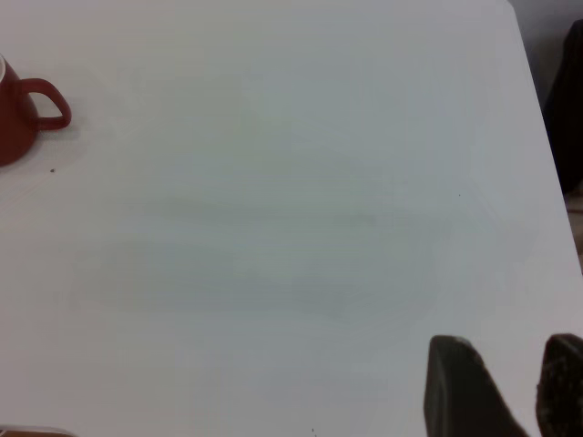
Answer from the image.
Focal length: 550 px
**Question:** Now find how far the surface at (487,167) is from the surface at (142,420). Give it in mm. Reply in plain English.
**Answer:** The real-world distance between the surface at (142,420) and the surface at (487,167) is approximately 405 millimeters.

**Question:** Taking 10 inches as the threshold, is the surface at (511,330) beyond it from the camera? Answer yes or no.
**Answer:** Yes

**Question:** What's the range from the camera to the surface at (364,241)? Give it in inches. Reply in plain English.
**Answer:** Looking through the camera, the surface at (364,241) is about 20.5 inches away.

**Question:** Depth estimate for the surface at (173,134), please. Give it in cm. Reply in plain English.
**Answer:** The range from the camera to the surface at (173,134) is 57.2 centimeters.

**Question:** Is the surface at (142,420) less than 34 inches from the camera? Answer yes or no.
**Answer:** Yes

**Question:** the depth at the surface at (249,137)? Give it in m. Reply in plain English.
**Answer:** From the lens, the surface at (249,137) is about 0.576 meters away.

